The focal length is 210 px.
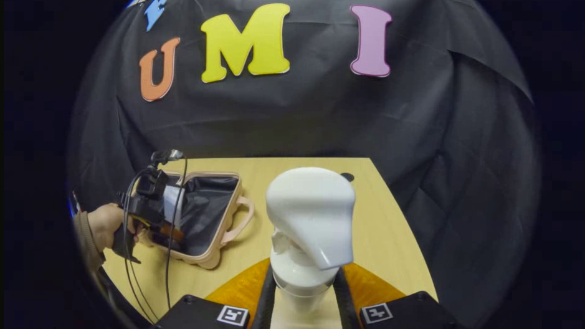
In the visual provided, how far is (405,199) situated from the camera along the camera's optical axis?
40.01 inches

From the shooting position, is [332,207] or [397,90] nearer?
[332,207]

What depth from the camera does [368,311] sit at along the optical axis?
0.190 feet

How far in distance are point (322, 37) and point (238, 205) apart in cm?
71.0

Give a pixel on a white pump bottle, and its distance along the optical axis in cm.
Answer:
(303, 278), 9.5 cm

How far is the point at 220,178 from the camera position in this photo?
2.040ft

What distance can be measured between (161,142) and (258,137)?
456mm

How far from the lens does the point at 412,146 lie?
2.779 ft

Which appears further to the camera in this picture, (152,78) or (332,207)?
(152,78)

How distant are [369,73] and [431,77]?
314 millimetres

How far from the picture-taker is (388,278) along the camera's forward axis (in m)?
0.348

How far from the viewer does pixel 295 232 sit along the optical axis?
74mm

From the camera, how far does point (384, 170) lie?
3.005 ft

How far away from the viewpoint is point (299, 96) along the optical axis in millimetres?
732

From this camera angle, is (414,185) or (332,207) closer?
(332,207)

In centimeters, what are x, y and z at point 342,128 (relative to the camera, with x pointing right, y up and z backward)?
(20.0, 17.1, -80.3)

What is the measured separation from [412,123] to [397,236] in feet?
1.964

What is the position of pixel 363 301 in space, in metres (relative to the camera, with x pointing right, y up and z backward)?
(0.033, -0.072, -0.071)
